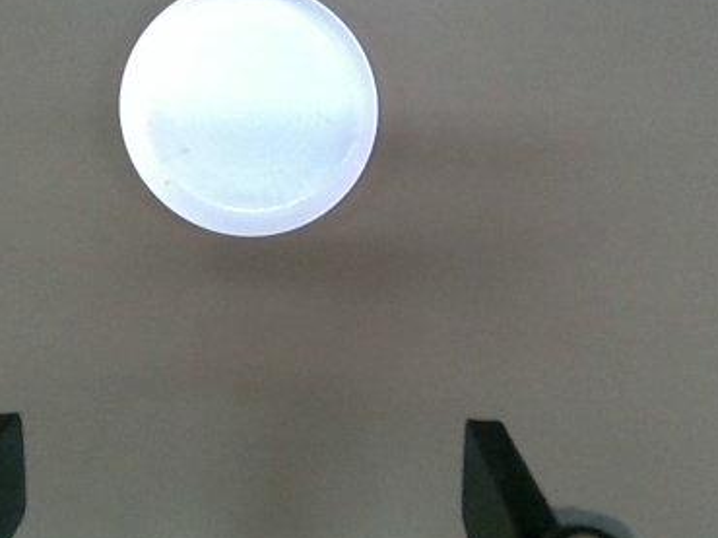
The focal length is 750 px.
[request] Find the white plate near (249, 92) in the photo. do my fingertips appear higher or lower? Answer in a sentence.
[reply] The fingertips are lower in the photo.
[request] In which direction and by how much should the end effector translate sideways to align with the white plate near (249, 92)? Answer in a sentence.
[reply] To be in line with the white plate, the fingertips should slide 0.9 inches to the left.
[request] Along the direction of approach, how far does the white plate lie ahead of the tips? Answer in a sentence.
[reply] Only counting the approach direction, the white plate is forward of the fingertip plane by 15.5 inches.
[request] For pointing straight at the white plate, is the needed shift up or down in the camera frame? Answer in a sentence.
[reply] In my own camera frame, to point at the white plate I have to go up.
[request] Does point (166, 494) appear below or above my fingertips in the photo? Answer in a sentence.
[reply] Point (166, 494) appears below the fingertips in the photo.
